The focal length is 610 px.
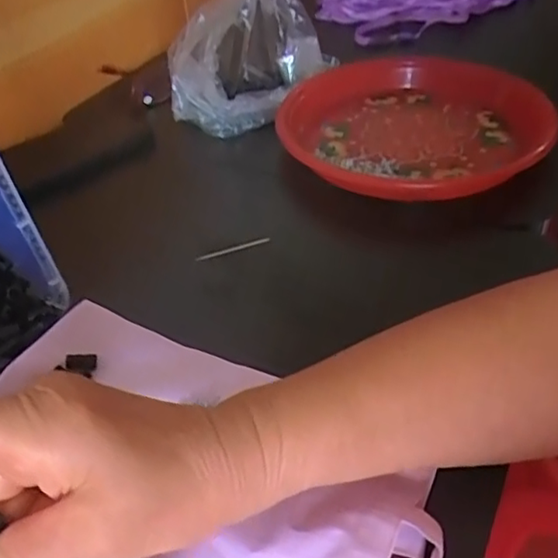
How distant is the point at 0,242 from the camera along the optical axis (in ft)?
1.337

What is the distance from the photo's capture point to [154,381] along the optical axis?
1.205ft

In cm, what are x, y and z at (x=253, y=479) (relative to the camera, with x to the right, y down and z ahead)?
(-1.0, 7.8, 23.9)

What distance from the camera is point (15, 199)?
36.9 centimetres

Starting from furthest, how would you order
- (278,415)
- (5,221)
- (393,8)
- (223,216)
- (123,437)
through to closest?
(393,8), (223,216), (5,221), (278,415), (123,437)

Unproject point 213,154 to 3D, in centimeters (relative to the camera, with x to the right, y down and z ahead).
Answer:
(-6.2, -11.7, 58.0)

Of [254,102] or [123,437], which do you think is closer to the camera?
[123,437]

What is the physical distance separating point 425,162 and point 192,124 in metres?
0.226

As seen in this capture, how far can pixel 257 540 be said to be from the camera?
0.273 m

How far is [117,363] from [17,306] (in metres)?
0.083

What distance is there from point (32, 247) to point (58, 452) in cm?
21.7

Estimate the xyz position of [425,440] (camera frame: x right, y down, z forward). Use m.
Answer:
(0.065, 0.072, 0.274)

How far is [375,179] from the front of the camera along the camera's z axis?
1.560 feet

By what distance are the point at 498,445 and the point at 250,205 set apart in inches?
12.62

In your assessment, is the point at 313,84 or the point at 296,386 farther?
the point at 313,84

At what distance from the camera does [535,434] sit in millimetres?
290

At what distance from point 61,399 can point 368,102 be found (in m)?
0.484

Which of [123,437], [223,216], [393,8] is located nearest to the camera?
[123,437]

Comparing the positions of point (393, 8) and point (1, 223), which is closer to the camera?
point (1, 223)

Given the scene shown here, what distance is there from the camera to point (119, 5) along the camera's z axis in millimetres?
687

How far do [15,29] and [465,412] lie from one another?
24.84 inches

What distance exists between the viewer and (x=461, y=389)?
27.8 centimetres

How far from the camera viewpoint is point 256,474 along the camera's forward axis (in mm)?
239
